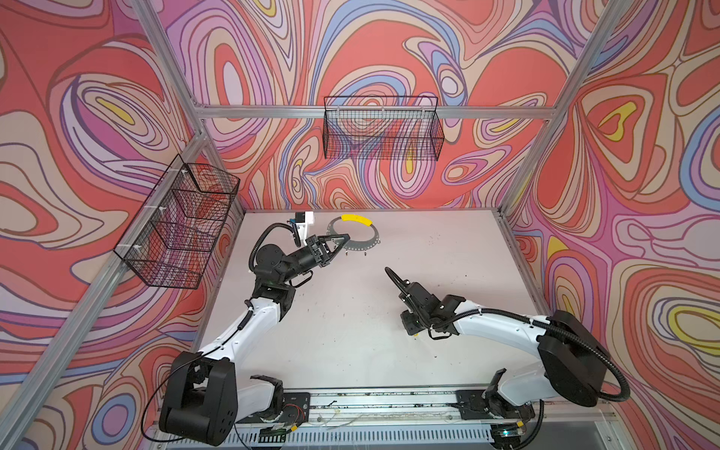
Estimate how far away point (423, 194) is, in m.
1.229
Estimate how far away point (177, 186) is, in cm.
79.1
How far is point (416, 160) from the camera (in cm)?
111.1
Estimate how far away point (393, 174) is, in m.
1.157
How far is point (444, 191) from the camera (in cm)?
121.7
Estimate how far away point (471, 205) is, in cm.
128.5
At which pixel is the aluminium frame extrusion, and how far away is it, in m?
(197, 146), 0.898 m
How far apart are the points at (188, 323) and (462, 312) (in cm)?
83.6
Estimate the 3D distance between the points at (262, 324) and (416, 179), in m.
0.866
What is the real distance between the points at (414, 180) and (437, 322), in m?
0.709
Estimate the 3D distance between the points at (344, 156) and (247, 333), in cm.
78.8
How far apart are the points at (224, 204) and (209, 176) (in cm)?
25.1
